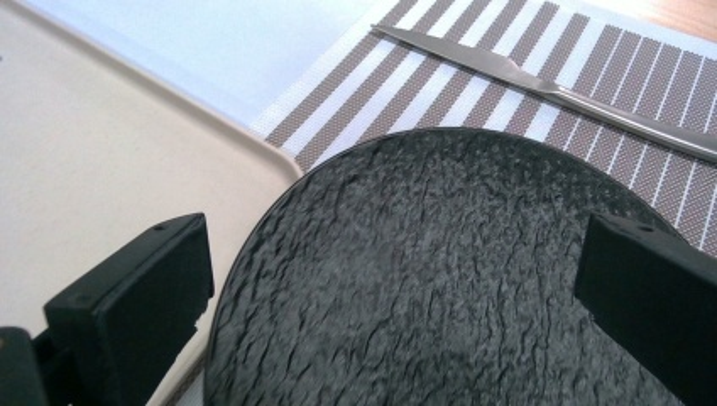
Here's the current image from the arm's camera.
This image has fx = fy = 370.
The beige tray seen at (103,153) and the black rough-textured plate seen at (423,237): which is further from the camera?
Answer:
The beige tray.
Along the viewing direction, how far away is the table knife seen at (540,83), in mm?
Answer:
227 millimeters.
Is the spot at pixel (154,307) at a shallower depth than the spot at pixel (125,200)? Write 1 for yes and 0 for no.
Answer:
1
checking depth order, the spot at pixel (443,203) or the spot at pixel (623,232) nearer the camera?
Answer:
The spot at pixel (623,232).
What's the camera depth reading for the spot at pixel (406,82), in mm?
Answer:
234 millimeters.
Is the spot at pixel (44,198) more in the foreground than the spot at pixel (655,313)? Write 1 for yes and 0 for no.
Answer:
0
Please give distance of the beige tray seen at (103,153) from the black rough-textured plate seen at (423,237). Give it in mm.
Answer:
187 millimeters.
Judging from the image, how far is the table knife seen at (540,83) from the spot at pixel (623,232), in mm?
Answer:
177 millimeters.
